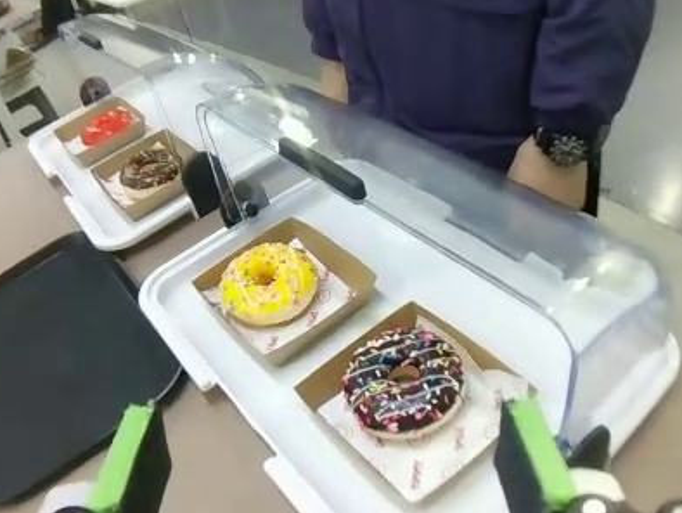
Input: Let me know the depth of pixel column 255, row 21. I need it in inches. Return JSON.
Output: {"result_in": 133.7}
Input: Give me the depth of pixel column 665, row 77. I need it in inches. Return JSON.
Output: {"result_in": 83.4}
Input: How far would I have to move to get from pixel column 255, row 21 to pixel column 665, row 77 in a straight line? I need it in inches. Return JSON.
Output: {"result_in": 89.4}
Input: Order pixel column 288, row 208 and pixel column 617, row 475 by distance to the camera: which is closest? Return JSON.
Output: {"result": "pixel column 617, row 475"}
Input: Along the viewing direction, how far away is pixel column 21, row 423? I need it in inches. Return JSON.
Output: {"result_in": 21.7}
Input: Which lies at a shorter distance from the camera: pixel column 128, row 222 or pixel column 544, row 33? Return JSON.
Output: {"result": "pixel column 544, row 33"}
